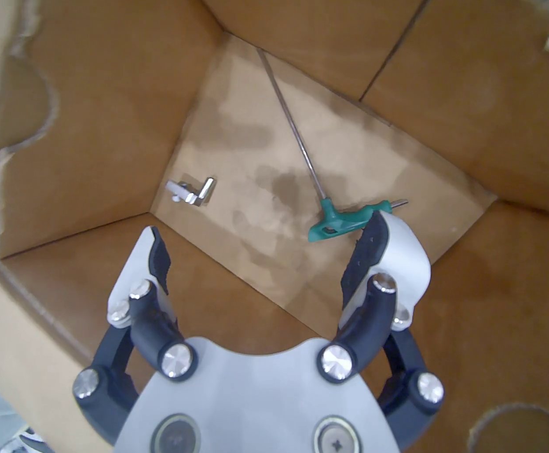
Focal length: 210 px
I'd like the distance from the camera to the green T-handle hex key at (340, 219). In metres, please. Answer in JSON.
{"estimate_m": 0.195}
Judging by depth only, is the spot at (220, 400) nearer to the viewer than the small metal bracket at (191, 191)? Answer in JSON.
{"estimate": true}
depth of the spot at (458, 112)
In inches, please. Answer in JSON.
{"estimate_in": 4.1}
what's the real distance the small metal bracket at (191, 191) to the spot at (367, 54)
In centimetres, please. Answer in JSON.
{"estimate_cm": 19.2}
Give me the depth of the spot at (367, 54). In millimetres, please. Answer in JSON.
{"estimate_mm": 104}
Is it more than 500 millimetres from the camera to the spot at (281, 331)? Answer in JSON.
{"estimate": false}
